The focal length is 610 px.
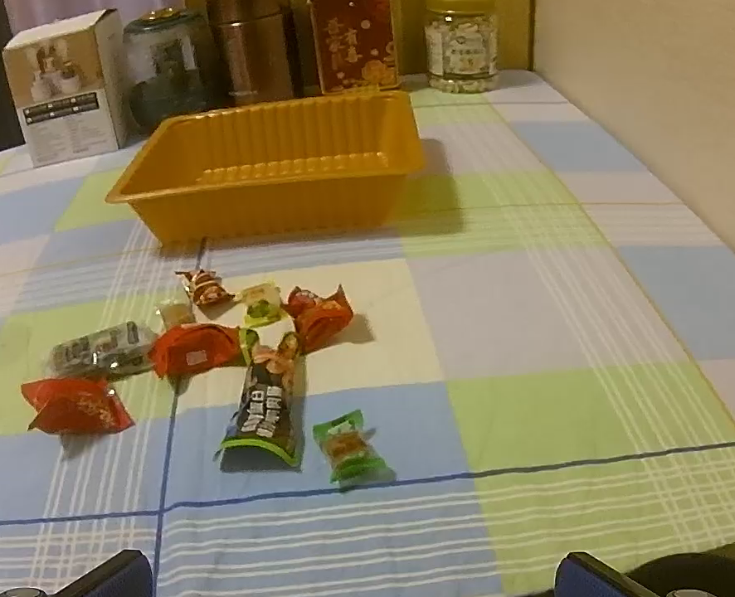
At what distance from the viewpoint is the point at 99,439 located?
1.185ft

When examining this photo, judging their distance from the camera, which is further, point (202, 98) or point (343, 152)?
point (202, 98)

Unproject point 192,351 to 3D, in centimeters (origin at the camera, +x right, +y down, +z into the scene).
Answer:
(-11.4, 3.3, 39.6)

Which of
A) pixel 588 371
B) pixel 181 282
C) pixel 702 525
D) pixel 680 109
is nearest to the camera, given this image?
pixel 702 525

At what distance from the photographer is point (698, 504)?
11.35 inches

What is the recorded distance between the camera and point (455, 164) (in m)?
0.64

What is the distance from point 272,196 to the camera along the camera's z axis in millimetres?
509

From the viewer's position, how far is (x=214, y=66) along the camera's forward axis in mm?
793

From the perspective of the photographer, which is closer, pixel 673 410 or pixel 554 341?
pixel 673 410

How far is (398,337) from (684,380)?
0.639ft

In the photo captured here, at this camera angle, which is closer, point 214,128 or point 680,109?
point 680,109

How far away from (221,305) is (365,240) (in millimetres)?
136

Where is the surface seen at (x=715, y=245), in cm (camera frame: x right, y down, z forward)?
(31.1, -5.9, 49.7)

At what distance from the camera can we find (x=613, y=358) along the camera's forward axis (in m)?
0.39

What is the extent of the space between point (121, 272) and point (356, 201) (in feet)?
0.71

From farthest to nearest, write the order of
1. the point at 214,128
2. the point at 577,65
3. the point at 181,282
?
the point at 577,65 → the point at 214,128 → the point at 181,282

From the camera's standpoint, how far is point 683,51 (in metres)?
0.52

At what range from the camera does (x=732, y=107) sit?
46.2cm

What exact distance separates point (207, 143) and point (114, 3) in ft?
3.86

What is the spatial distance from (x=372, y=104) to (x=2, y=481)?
1.662ft

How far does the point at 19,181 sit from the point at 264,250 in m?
0.45

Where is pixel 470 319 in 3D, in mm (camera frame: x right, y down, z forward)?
(72, 14, 429)

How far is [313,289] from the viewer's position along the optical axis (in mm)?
470
